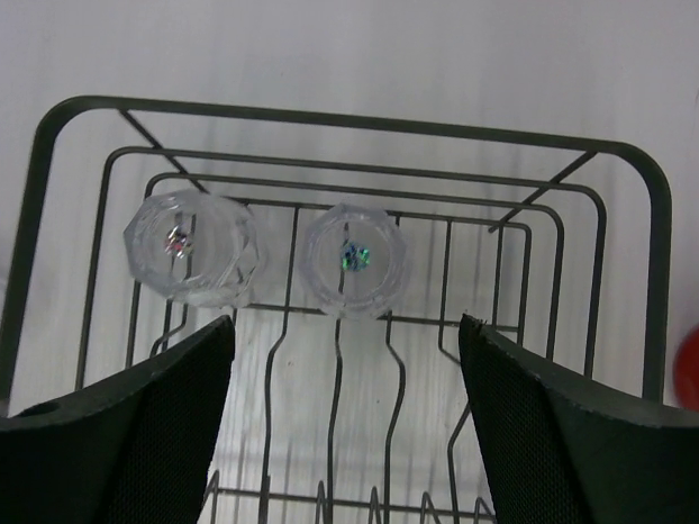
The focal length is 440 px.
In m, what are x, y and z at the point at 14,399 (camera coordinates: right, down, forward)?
(-0.217, 0.089, 0.280)

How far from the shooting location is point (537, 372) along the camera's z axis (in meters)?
0.093

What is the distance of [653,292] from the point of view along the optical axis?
0.167m

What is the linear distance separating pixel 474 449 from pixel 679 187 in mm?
211

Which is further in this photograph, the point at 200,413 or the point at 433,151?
the point at 433,151

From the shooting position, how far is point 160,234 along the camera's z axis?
0.617ft

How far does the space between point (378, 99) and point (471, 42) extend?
7.2cm

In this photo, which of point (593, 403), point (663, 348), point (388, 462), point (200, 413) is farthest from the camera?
point (388, 462)

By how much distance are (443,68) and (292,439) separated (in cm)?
25.6

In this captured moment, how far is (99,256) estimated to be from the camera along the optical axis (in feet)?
0.930

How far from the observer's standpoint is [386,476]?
27.0 centimetres

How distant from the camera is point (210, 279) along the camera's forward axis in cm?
19.2

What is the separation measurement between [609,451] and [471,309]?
219mm

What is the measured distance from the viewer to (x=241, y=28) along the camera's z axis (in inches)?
11.39

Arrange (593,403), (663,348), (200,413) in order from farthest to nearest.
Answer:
(663,348) > (200,413) > (593,403)

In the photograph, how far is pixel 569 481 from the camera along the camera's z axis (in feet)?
0.238

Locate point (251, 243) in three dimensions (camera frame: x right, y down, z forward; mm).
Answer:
(-46, -9, 204)

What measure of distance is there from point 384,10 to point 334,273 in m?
0.198

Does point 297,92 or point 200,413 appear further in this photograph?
point 297,92

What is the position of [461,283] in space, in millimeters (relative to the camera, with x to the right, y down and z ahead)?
(70, 14, 277)

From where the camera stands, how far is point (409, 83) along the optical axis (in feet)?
0.935

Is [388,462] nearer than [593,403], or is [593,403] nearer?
[593,403]

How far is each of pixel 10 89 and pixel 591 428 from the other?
14.69 inches
